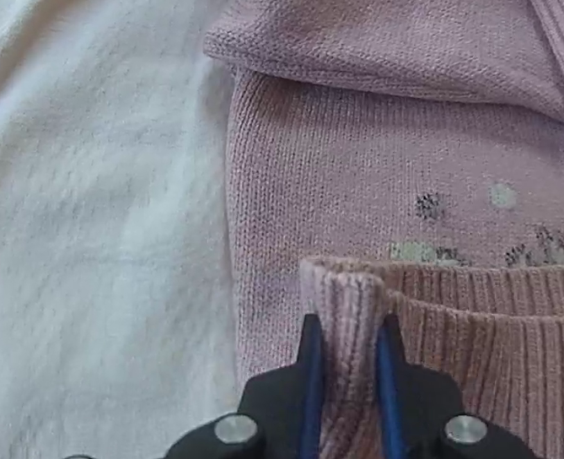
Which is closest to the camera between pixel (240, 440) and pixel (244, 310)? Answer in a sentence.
Pixel (240, 440) is closer to the camera.
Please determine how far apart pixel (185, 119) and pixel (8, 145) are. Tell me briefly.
Close to 72 millimeters.
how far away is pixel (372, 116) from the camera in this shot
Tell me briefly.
Maybe 203 millimeters.
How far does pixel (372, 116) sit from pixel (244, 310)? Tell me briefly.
About 93 millimeters, straight-line.
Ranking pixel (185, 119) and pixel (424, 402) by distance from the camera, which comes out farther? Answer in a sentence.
Pixel (185, 119) is farther.
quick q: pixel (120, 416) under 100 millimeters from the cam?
No.
